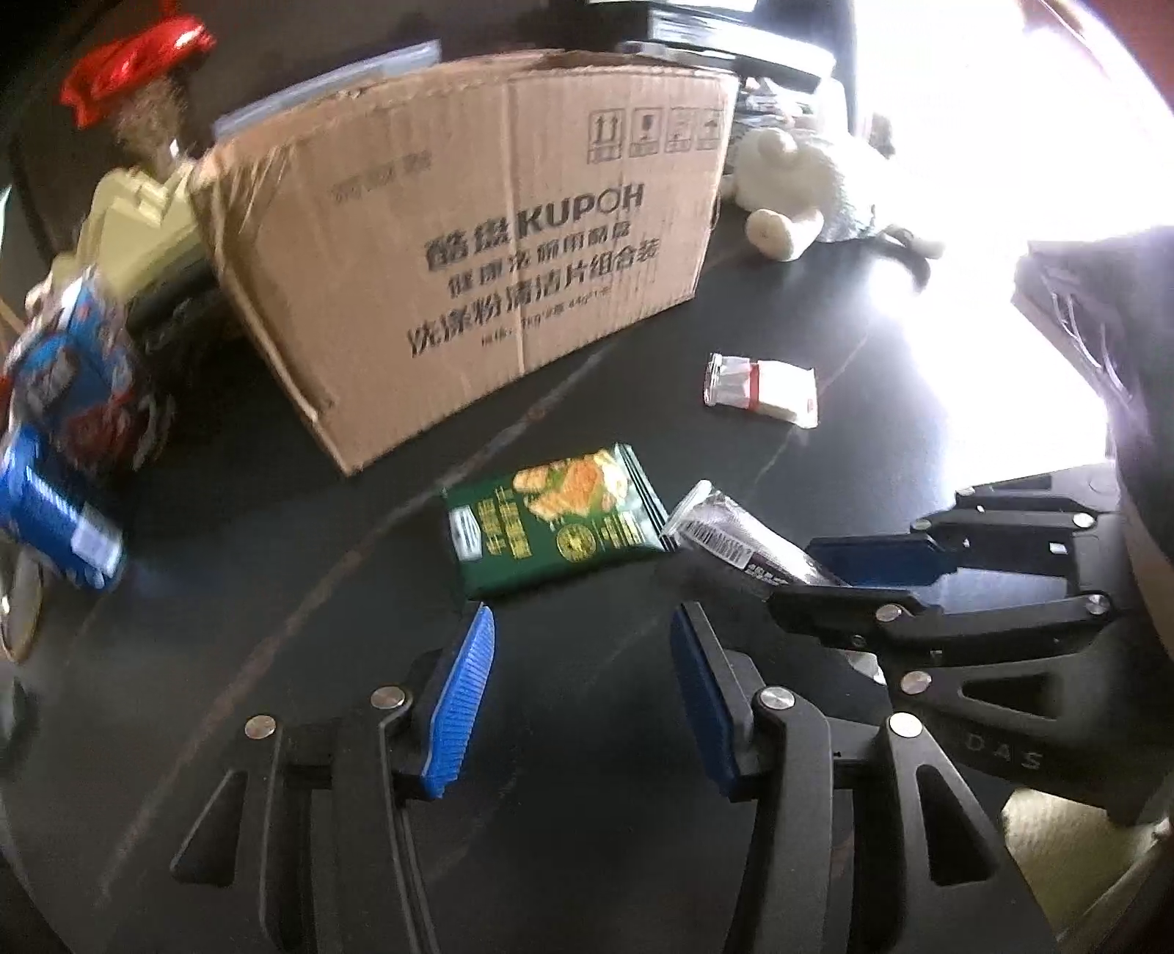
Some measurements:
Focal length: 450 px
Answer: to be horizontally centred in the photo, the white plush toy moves left.
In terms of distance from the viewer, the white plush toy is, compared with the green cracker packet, farther.
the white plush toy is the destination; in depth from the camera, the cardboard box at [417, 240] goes farther
